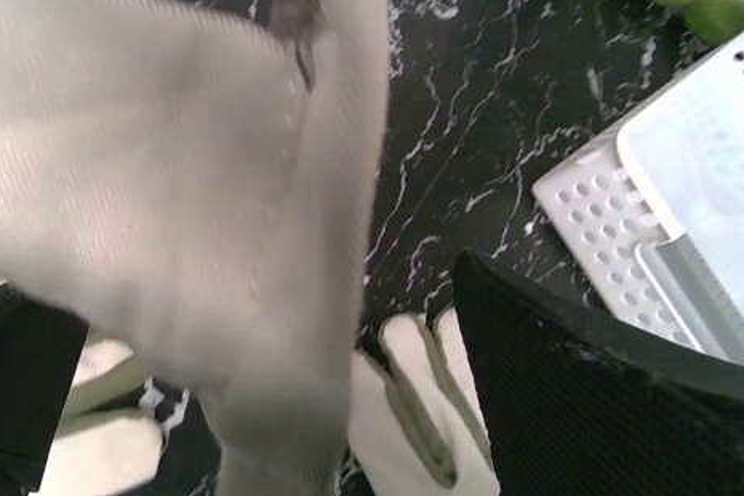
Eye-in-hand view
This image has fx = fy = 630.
**Question:** To line up with the white perforated plastic basket at (680, 269), should the gripper head left or head right?
a. right
b. left
**Answer:** a. right

**Question:** Quick one: in the image, is the white perforated plastic basket at (680, 269) down or up from the glove at (418, 439)?
a. up
b. down
**Answer:** a. up

**Question:** Which side of the white perforated plastic basket at (680, 269) is the glove at (418, 439) on in the image, left or right?
a. right
b. left
**Answer:** b. left

